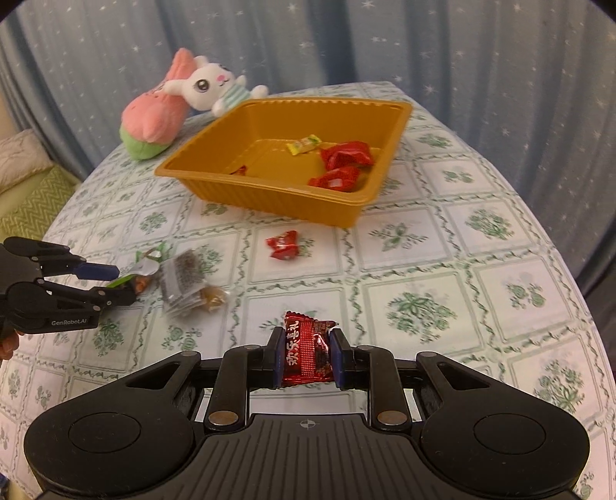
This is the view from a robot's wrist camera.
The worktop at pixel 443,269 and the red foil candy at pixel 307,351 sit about 16cm from each other.
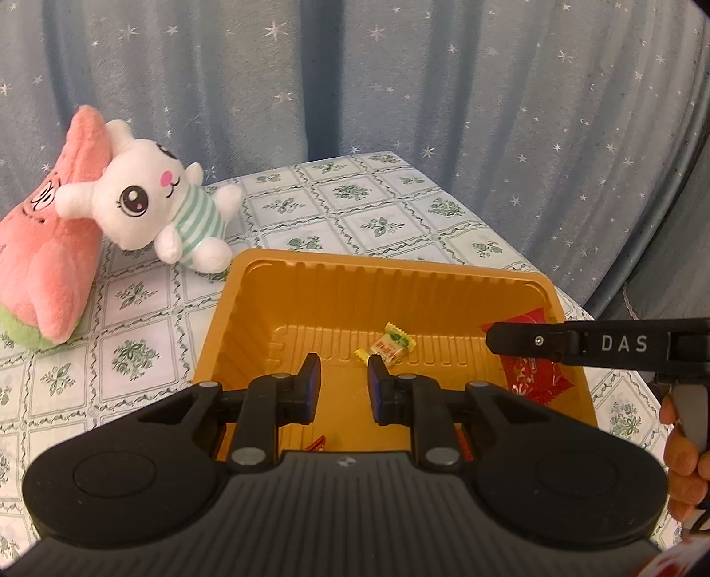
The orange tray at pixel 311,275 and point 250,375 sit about 9cm from each other.
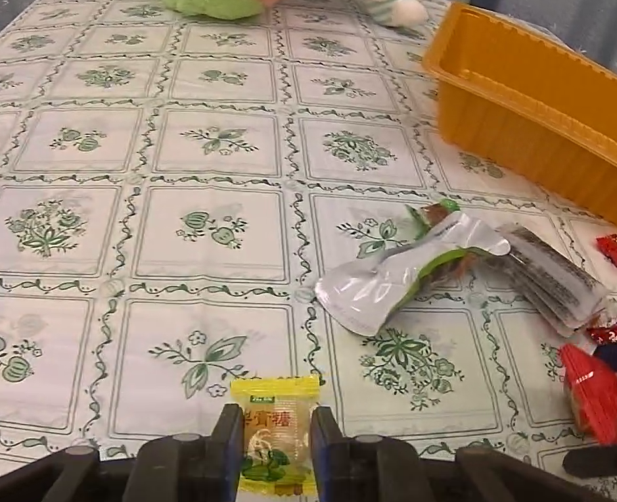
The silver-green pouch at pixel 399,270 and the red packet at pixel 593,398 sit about 12cm from each other.
